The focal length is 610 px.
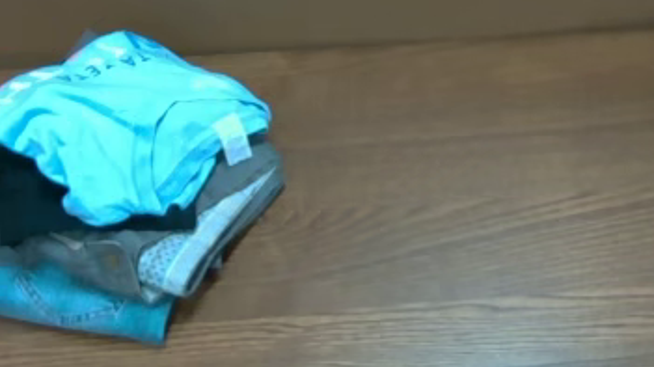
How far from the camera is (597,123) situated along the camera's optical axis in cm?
71.2

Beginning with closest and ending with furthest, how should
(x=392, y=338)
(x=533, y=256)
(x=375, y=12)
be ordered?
1. (x=392, y=338)
2. (x=533, y=256)
3. (x=375, y=12)

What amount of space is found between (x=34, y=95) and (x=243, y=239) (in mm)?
235

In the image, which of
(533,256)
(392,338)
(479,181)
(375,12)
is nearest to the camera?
(392,338)

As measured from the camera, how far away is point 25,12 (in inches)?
30.51

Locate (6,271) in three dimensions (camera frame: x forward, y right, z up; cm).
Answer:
(59.0, -29.9, -8.4)

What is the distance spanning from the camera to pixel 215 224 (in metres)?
0.59

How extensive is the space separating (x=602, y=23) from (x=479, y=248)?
0.38 metres

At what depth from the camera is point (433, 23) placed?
78.5cm

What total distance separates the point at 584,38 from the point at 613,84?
3.46 inches

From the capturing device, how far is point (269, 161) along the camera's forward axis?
0.65m

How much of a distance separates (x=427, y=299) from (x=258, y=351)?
0.573 ft

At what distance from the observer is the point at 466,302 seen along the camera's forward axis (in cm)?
59.2

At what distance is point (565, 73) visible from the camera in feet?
2.50

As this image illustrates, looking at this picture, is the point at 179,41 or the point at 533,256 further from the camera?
the point at 179,41

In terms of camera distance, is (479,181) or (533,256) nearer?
(533,256)

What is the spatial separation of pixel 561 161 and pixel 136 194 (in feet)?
1.51

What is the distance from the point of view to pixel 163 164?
56.3 cm

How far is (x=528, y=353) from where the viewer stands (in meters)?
0.56

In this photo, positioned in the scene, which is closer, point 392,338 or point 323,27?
point 392,338

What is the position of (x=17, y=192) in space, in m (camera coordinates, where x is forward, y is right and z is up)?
(0.545, -0.264, -0.009)

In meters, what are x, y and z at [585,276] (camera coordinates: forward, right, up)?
(0.598, 0.268, -0.096)

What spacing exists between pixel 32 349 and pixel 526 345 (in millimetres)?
480
